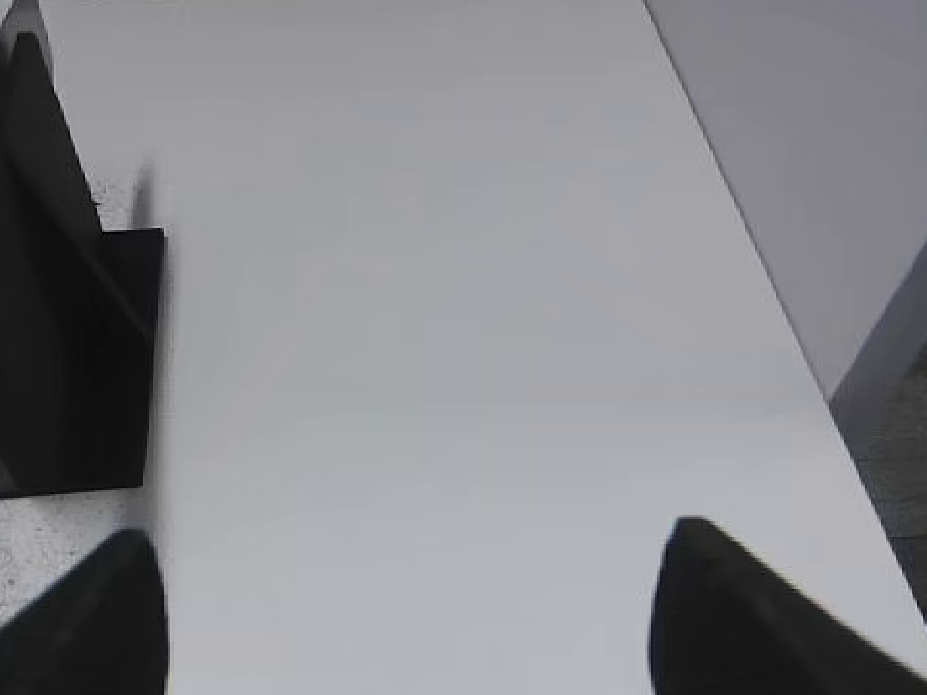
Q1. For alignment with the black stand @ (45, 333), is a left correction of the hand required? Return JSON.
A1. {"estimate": true}

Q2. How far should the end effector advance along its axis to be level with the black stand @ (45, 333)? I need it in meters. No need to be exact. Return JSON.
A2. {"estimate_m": 0.26}

